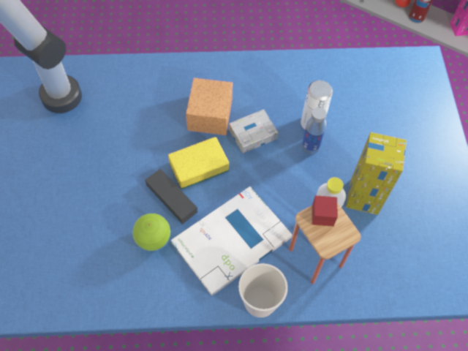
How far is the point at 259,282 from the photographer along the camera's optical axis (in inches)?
44.16

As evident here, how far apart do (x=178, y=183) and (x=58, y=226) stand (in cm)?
26.8

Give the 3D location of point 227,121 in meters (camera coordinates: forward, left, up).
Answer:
(1.311, 0.014, 0.125)

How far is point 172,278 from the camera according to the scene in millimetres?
1149

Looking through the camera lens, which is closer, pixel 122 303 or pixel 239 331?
pixel 122 303

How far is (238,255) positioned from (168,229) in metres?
0.150

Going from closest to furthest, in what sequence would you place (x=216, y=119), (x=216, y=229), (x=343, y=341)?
(x=216, y=229), (x=216, y=119), (x=343, y=341)

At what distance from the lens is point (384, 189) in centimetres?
112.4

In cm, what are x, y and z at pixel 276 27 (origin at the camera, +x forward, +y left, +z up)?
(233.2, -17.5, 60.6)

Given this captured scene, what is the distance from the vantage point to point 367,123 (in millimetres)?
1336

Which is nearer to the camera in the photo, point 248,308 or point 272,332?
point 248,308

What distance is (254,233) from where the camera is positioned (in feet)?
3.879

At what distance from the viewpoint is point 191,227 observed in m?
1.187

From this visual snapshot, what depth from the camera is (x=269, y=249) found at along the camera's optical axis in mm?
1166

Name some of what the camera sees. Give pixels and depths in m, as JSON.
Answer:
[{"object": "block", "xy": [325, 210], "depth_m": 1.006}, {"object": "sponge", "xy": [198, 162], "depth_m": 1.236}]

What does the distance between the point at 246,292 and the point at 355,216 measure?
293 millimetres

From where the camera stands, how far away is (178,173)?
122.3 centimetres

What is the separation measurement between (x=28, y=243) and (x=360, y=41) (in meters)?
1.614
